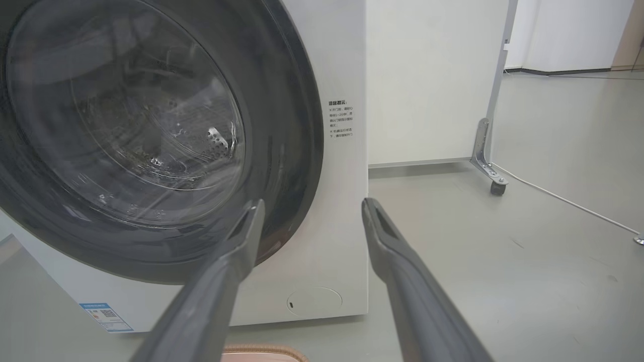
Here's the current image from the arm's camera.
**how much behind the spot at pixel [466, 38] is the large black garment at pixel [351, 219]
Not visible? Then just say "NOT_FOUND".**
NOT_FOUND

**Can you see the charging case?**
No

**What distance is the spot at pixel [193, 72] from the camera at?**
30.7 centimetres

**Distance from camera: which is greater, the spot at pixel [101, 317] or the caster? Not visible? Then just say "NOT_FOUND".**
The caster

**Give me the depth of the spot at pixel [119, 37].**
28.0 centimetres

